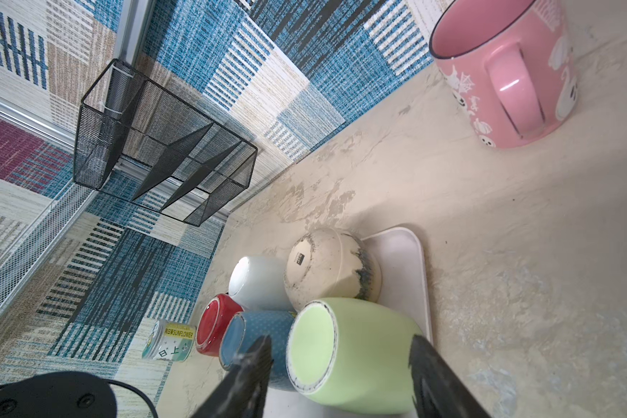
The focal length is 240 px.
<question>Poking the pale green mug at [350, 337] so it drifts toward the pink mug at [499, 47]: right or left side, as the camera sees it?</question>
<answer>Left</answer>
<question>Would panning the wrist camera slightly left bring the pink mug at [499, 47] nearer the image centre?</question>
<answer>No</answer>
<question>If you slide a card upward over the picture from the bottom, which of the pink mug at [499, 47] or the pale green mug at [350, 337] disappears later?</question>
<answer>The pink mug</answer>
